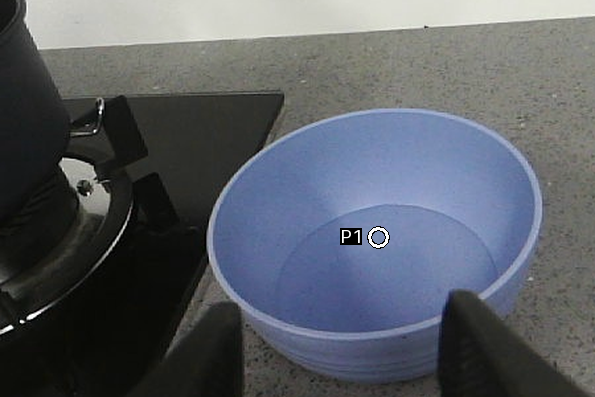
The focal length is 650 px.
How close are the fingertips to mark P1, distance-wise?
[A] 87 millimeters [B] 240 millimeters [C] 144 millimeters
B
